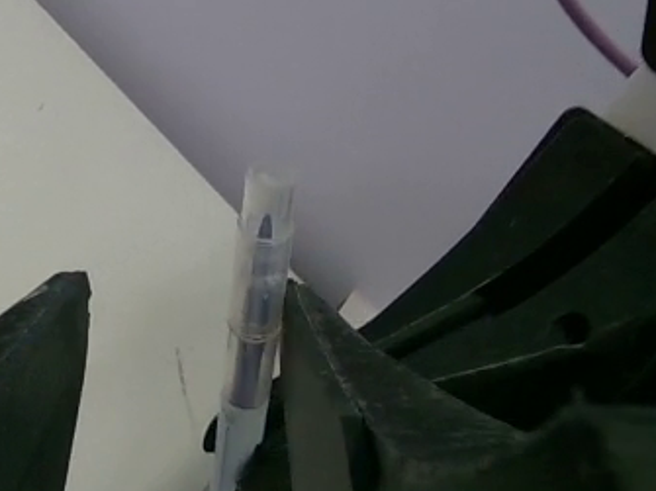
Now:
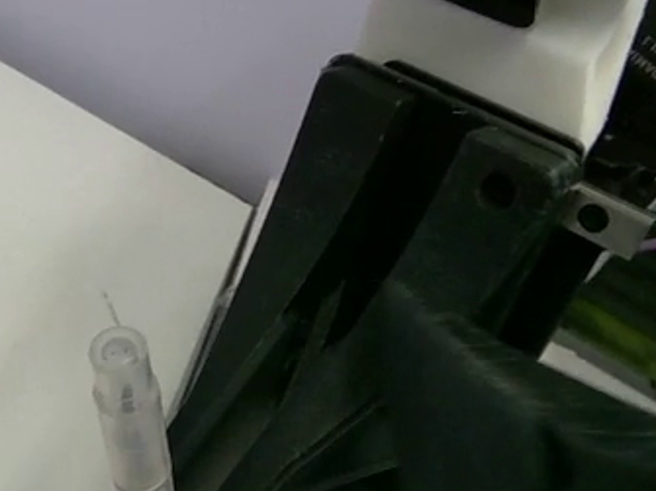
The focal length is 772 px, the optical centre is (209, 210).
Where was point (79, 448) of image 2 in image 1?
[117, 488]
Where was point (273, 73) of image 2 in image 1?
[386, 189]
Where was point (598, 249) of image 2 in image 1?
moved
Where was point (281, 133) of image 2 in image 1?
[376, 248]
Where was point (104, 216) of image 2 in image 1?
[194, 275]
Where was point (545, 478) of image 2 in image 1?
on the gripper
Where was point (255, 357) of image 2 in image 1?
moved
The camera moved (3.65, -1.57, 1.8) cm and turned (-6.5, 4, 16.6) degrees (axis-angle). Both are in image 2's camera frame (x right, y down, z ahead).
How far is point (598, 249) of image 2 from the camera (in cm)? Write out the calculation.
Same point in image 1: it moved, so can't triangulate
Estimated depth ≈ 16.9 cm
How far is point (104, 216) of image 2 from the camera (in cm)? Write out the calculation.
Same point in image 1: (194, 275)
Lens distortion: small
Without the rotation = (194, 275) rotated by (6.5, -4, -16.6) degrees = (147, 198)
Disparity in x = 147 - 104 = 43 px
Pixels from centre = 147 - 209 = -62 px
Depth = (focal length * move right - pixels from centre * move ahead) / disparity = (772 * 3.65 - (-62) * 1.8) / 43 = (2817.8 - (-111.6)) / 43 = 2929.4 / 43 = 68.1 cm
